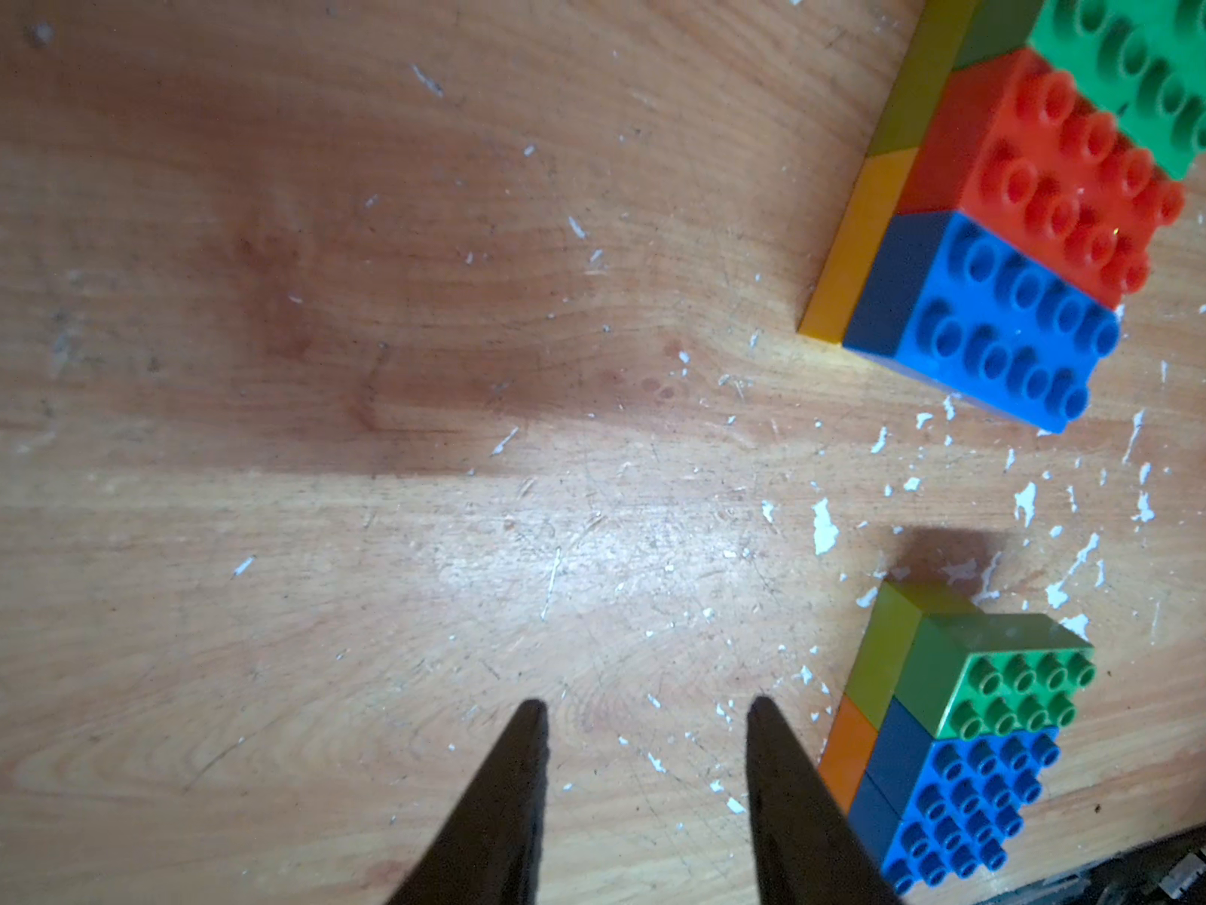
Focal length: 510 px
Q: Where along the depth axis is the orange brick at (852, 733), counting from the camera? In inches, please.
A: roughly 7.8 in
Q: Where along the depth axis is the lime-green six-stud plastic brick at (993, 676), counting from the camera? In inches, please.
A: roughly 6.4 in
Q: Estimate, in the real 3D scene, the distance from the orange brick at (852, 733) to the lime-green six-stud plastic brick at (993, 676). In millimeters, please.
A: roughly 59 mm
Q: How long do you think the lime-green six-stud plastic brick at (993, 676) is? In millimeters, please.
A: roughly 70 mm
